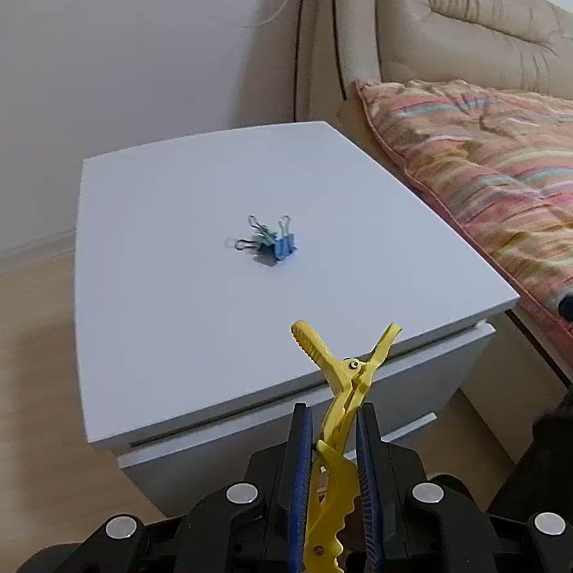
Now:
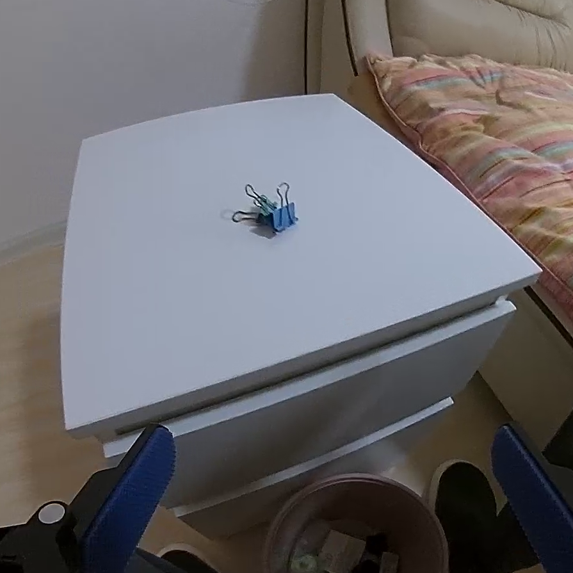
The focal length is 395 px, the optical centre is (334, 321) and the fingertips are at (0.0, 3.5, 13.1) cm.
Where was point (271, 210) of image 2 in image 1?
[272, 241]
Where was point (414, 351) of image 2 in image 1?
[400, 370]
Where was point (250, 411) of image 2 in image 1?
[249, 427]
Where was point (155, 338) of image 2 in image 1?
[169, 360]
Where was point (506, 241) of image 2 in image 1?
[485, 267]
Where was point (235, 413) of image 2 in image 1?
[237, 428]
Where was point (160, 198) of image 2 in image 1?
[166, 225]
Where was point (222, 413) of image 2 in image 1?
[227, 427]
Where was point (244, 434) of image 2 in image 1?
[243, 448]
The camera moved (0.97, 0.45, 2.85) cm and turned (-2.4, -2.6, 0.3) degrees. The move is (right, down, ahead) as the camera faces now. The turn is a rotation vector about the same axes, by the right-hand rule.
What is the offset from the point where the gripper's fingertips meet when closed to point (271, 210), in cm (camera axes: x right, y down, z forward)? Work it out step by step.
Match in image 1: (272, 241)
Lens distortion: too large to triangulate
Depth ~ 27.6 cm
Right of the camera ~ -4.5 cm
Down from the camera ~ -8.0 cm
From the fingertips = (right, down, depth) - fingertips = (-4.5, -8.0, 27.6) - (0.0, 3.5, 13.1) = (-4.5, -11.5, 14.5) cm
Between the fingers? no
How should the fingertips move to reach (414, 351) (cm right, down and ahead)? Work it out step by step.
Match in image 1: (400, 370)
Lens distortion: small
Corrected for the turn = (400, 370) rotated by (2.4, 2.6, -0.3) degrees = (418, 353)
Parallax in x = 418 - 414 = 4 px, too small to triangulate
Depth ~ 28.2 cm
Right of the camera = (x - centre x) * depth / focal length = (414 - 334) * 28.2 / 395 = 5.7 cm
Down from the camera = (y - centre y) * depth / focal length = (351 - 321) * 28.2 / 395 = 2.1 cm
From the fingertips = (right, down, depth) - fingertips = (5.7, 2.1, 28.2) - (0.0, 3.5, 13.1) = (5.7, -1.4, 15.1) cm
Between the fingers? no
